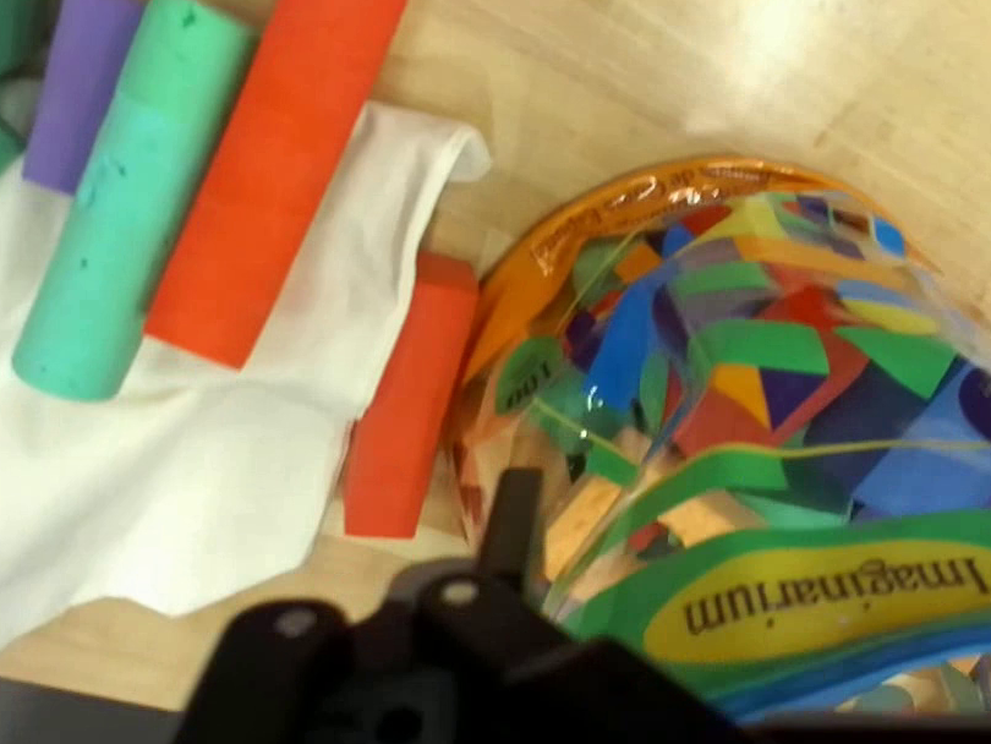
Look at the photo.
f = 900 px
In reality, the orange block @ (390,454) is 0.03 meters wide.
The depth of the purple block @ (103,11) is 0.31 meters.
Measured from the camera, the orange block @ (390,454) is 0.43 meters away.
